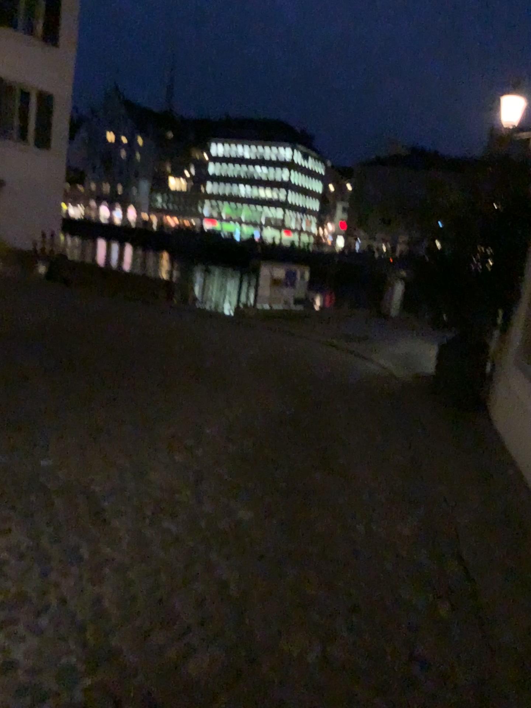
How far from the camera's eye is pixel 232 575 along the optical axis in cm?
248

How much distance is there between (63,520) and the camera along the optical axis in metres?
2.73

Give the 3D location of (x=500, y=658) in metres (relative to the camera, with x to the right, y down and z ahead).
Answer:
(0.89, 1.17, 2.23)

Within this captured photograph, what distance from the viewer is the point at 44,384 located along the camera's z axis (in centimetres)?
498

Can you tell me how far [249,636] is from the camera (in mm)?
2098

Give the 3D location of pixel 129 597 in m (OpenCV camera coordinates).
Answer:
(-0.50, 0.94, 2.21)

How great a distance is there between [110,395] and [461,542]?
3.04 m

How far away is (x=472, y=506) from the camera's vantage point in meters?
3.73

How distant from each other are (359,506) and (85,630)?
6.13ft

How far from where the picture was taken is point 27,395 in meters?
4.58

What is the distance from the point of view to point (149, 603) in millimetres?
2199

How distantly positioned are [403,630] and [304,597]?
40 cm

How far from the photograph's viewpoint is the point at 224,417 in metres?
4.90

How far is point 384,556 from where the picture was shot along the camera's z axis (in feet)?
9.48

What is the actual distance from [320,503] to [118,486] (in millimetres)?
1142

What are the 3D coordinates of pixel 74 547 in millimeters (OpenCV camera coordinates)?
(-805, 854, 2508)

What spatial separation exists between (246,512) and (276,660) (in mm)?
1169
